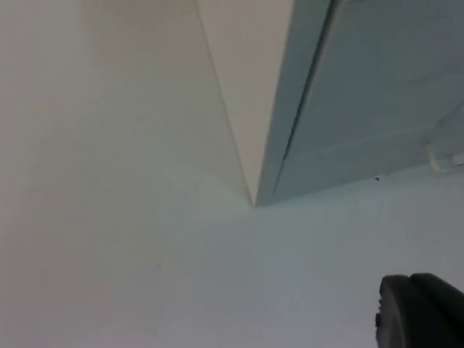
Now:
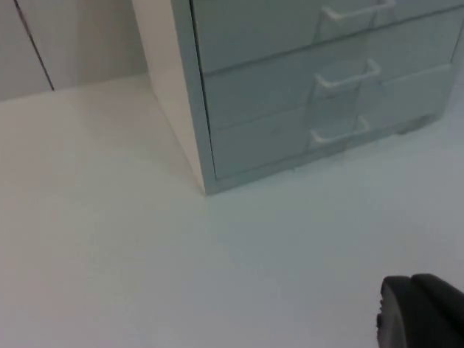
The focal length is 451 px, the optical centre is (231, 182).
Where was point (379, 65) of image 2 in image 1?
out of view
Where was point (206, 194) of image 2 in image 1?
[256, 206]
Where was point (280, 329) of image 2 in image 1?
out of view
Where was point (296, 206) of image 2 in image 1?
[374, 245]
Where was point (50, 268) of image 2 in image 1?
[50, 295]
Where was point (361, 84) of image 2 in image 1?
out of view
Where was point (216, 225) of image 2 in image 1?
[265, 260]
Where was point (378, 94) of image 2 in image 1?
out of view
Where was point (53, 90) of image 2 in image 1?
out of view
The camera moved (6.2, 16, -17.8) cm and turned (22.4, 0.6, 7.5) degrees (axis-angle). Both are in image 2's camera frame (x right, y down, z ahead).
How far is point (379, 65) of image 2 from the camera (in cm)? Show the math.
Match in image 1: out of view, so can't triangulate
Depth by eye ≈ 51.4 cm
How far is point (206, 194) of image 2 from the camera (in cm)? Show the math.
Match in image 1: (256, 206)
Lens distortion: small
Corrected for the turn = (256, 206) rotated by (-22.4, -0.6, -7.5) degrees = (269, 392)
Shift in y = 392 - 194 = 198 px
Pixels from centre = 392 - 182 = 210 px
Depth = (focal length · move down - pixels from centre · move ahead) / shift = (451 · 16 - 210 · (-17.8)) / 198 = (7216 - (-3738)) / 198 = 10954 / 198 = 55.3 cm
